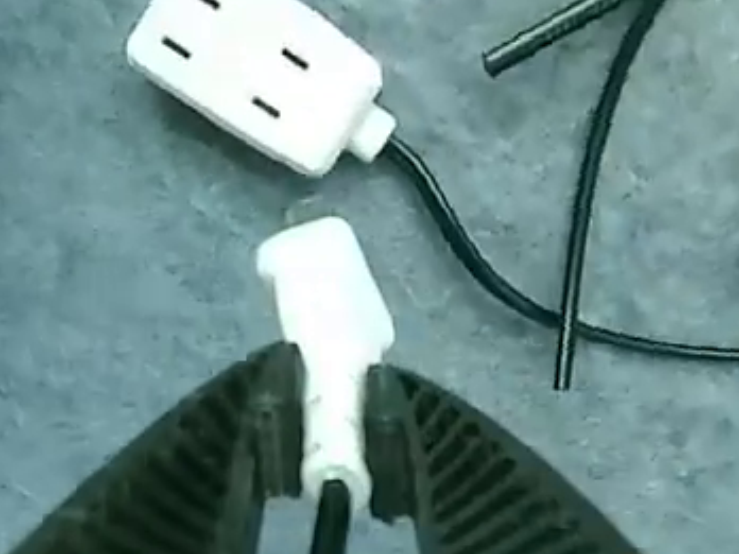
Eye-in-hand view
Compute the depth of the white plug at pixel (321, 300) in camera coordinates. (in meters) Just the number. 0.141
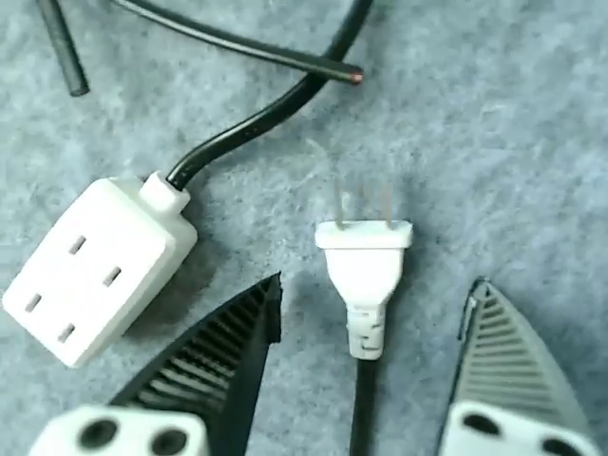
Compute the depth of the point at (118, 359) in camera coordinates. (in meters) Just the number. 0.146
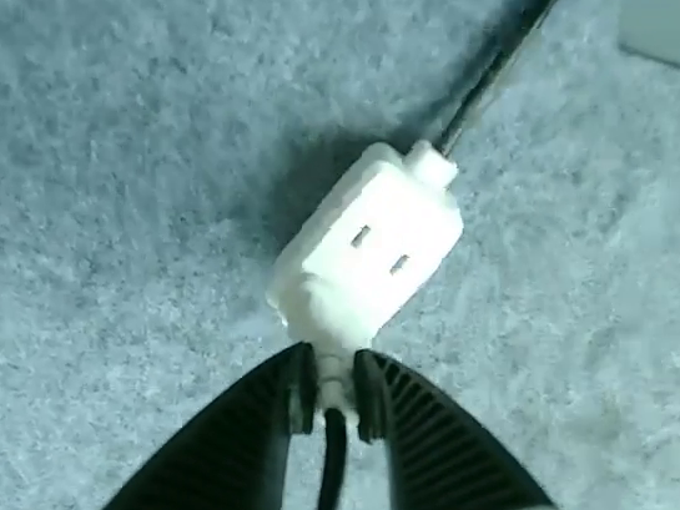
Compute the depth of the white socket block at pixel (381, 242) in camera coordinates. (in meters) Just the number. 0.124
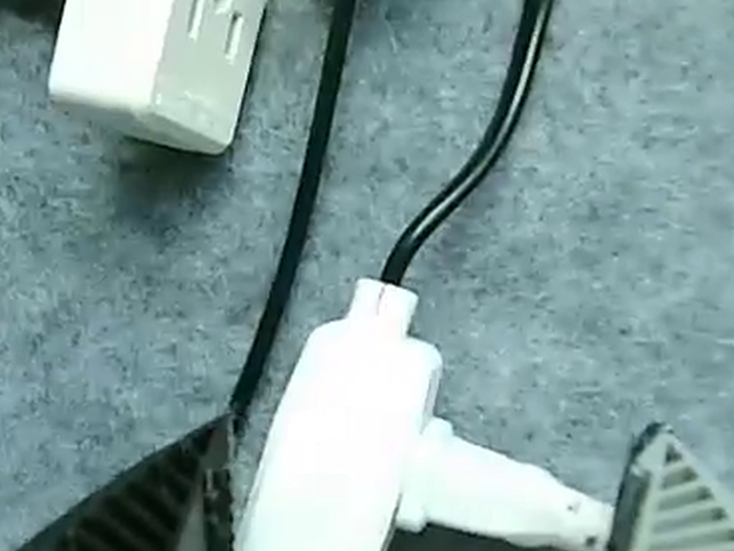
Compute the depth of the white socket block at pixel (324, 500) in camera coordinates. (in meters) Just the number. 0.128
